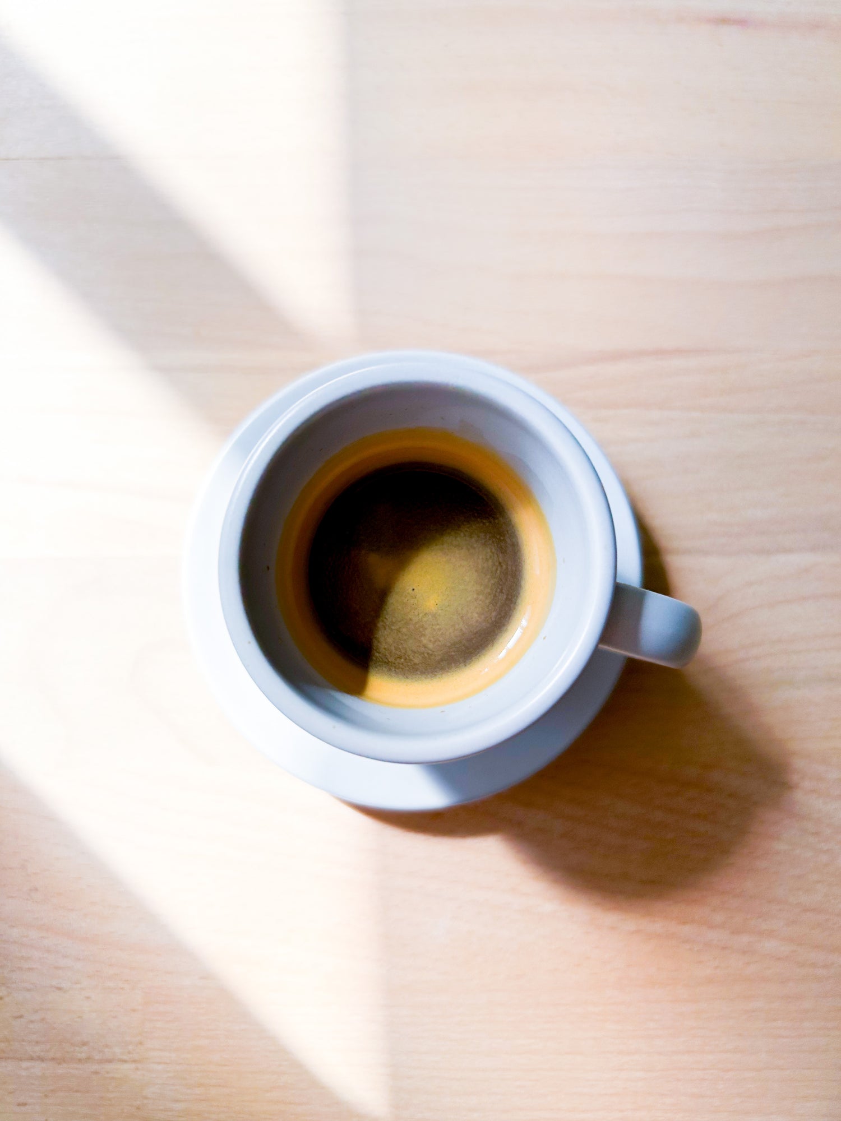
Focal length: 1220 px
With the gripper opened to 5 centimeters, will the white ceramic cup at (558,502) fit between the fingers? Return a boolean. false
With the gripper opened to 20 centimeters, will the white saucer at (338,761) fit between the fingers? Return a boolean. true
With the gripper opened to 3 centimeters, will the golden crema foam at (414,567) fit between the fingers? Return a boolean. false
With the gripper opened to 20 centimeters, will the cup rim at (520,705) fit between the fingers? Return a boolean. true
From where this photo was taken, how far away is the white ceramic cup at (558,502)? 10.5 inches
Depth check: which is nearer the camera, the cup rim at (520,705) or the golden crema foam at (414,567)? the cup rim
